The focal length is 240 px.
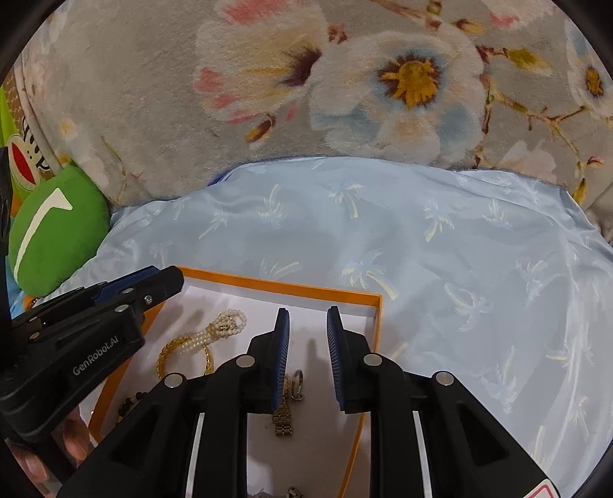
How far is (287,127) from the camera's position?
270 mm

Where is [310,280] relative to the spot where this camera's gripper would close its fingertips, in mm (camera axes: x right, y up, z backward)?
(1, 16, -82)

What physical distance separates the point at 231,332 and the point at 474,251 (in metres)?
0.24

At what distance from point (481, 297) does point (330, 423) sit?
6.38 inches

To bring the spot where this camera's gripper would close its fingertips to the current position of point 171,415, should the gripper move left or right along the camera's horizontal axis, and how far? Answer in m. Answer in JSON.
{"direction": "left", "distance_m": 0.041}

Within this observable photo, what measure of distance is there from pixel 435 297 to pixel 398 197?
4.45 inches

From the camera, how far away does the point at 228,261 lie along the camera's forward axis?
24.5 centimetres

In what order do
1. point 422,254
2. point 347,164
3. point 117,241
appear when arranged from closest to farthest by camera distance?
point 422,254 < point 347,164 < point 117,241

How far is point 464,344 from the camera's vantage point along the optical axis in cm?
14.9

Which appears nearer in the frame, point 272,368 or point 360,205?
point 272,368

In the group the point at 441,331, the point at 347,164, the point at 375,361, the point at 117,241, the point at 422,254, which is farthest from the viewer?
the point at 117,241

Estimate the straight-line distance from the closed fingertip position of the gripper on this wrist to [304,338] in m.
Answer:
0.06

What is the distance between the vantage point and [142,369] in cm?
17.3

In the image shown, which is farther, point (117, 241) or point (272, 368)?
point (117, 241)

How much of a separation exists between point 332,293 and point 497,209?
8.63 inches

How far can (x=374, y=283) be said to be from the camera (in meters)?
0.20

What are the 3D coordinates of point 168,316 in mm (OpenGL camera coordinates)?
(-149, -62, -216)

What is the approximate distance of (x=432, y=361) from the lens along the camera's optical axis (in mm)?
148

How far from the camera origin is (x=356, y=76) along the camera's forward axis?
0.20 meters

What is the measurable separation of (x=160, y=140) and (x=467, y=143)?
0.44m

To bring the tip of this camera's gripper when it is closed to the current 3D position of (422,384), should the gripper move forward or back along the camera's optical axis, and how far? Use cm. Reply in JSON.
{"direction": "back", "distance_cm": 6.1}

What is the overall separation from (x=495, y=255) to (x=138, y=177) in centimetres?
54.5

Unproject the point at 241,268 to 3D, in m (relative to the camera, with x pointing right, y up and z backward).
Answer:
(-0.068, -0.011, -0.235)

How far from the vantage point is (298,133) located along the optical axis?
27.5 cm

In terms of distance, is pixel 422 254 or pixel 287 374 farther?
pixel 422 254

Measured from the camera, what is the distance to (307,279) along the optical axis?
21.2 centimetres

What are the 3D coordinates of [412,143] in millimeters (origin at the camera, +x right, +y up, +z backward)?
(131, 142, -251)
